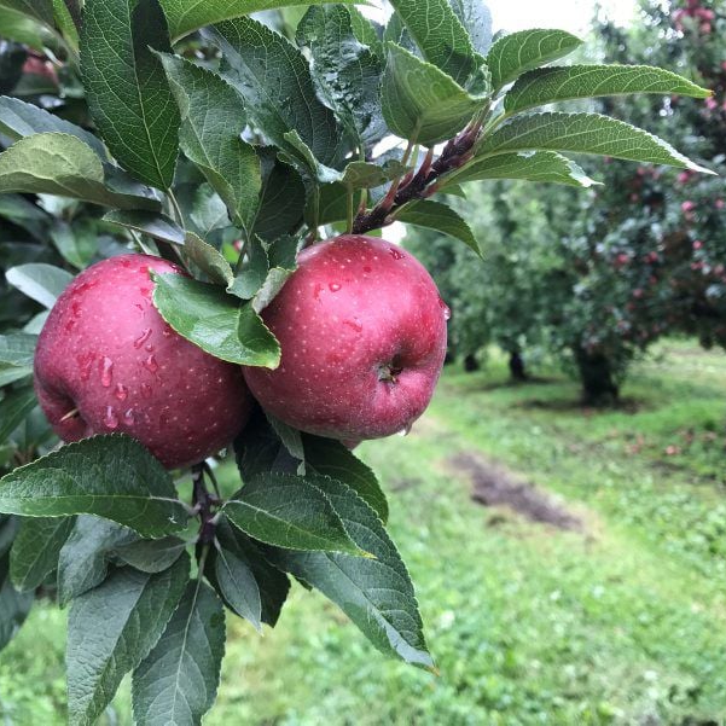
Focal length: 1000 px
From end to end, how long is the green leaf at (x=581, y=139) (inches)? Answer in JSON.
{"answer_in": 3}
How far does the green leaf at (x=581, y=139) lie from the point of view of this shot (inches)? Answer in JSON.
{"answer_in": 15}
